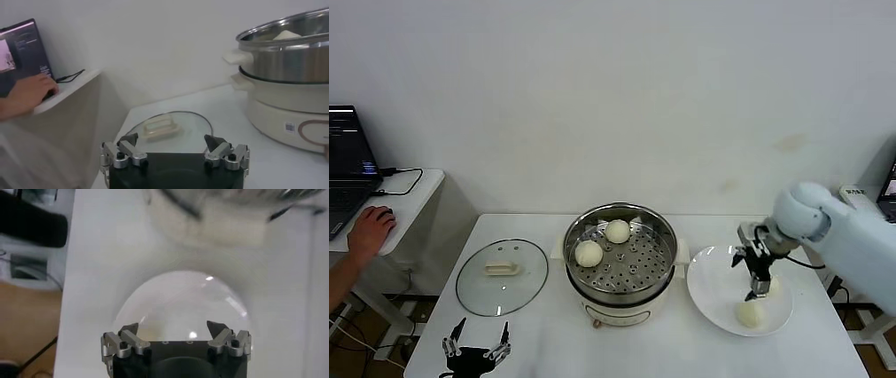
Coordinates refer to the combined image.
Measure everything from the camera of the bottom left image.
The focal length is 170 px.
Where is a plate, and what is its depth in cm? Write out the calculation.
Position in the image: (174, 309)
Endpoints: (123, 306), (242, 304)
Apparent size = sqrt((242 - 123)^2 + (306 - 304)^2) = 119 px
Real size ≈ 27.0 cm
Distance from the camera = focal length * real size / apparent size = 170 * 27.0 / 119 = 38.6 cm
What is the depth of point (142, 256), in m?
0.386
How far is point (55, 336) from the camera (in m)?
1.008
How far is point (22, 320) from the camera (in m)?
0.998
